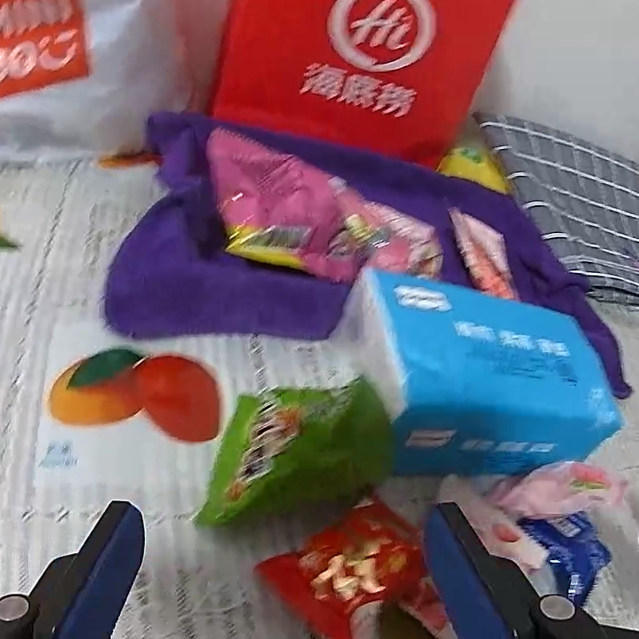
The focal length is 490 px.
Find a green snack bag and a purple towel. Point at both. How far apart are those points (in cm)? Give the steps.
Green snack bag: at (294, 446), depth: about 18.0 cm
Purple towel: at (174, 281), depth: about 23.6 cm
Gap in the image plane: about 9.4 cm
Depth gap = 23.6 - 18.0 = 5.6 cm
Distance = sqrt(gap in the image plane^2 + depth gap^2) = sqrt(9.4^2 + 5.6^2) = 10.9 cm
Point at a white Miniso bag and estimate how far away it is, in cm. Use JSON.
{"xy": [24, 29], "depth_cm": 23.7}
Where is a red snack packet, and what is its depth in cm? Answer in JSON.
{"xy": [364, 561], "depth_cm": 17.4}
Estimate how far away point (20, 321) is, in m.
0.232
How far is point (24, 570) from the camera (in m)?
0.160
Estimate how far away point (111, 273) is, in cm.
23.5
